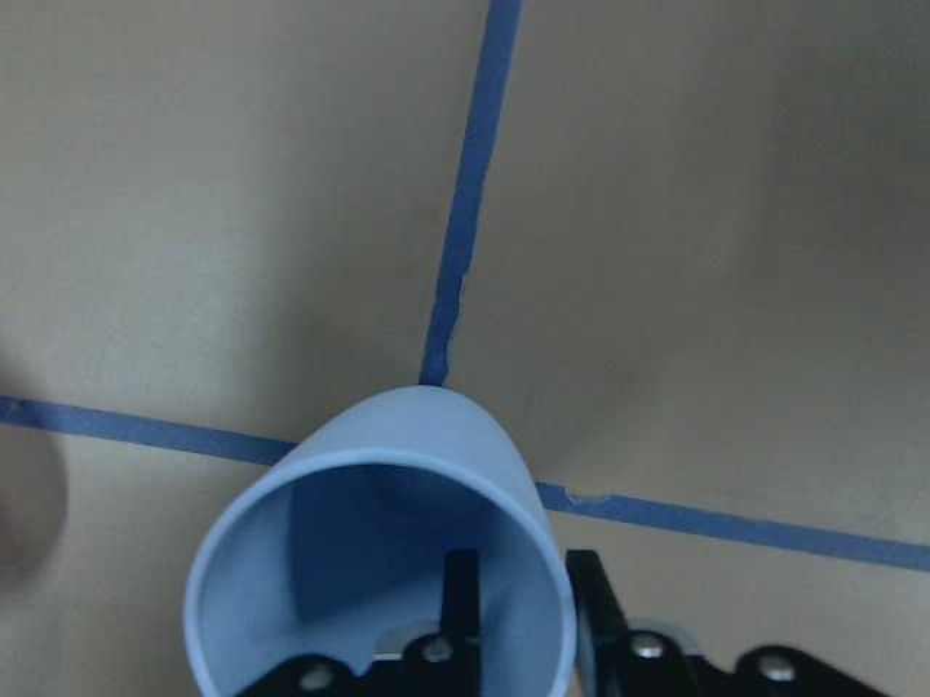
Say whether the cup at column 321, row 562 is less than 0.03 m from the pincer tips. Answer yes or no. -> no
